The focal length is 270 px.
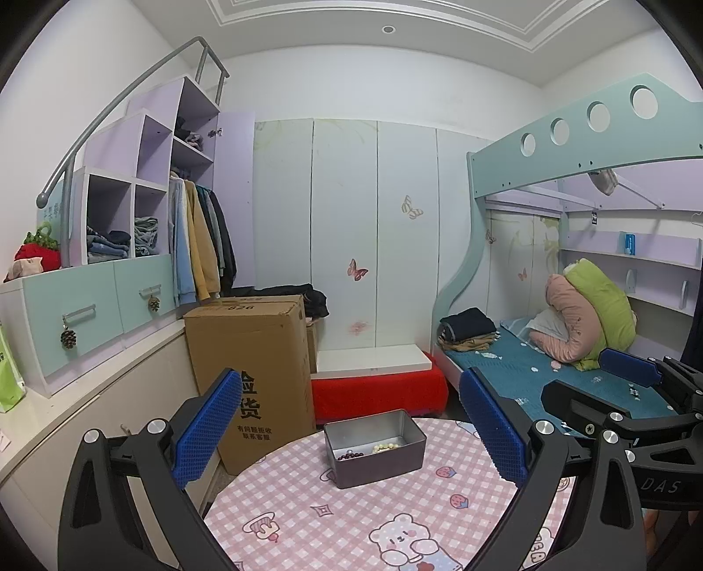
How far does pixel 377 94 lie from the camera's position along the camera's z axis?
57.93 inches

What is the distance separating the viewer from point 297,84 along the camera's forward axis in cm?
140.7

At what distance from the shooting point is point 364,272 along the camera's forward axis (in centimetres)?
167.9

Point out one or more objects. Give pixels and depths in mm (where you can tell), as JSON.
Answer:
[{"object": "tin", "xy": [376, 448]}, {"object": "red bench", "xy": [378, 391], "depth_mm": 1413}, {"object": "tall cardboard box", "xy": [253, 374], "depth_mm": 954}, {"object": "pink checked tabletop", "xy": [352, 518], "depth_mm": 281}]

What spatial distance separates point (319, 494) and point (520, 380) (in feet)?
3.801

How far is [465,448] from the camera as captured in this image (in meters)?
0.405

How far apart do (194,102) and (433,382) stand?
213.7 cm

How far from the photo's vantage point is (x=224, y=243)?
1.360m

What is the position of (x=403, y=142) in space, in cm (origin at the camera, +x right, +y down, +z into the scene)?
(32.7, -98.4, 154.4)

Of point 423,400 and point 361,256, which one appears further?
point 361,256

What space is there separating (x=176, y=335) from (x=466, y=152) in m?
1.975

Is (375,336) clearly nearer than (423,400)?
No

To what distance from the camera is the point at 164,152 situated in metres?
0.880

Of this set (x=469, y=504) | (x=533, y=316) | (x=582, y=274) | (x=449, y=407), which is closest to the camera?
(x=469, y=504)

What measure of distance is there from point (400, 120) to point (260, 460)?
1.894m

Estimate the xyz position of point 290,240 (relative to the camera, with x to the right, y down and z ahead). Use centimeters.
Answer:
(-37.9, -32.9, 160.3)

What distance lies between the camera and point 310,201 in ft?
5.155

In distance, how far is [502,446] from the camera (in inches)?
2.76
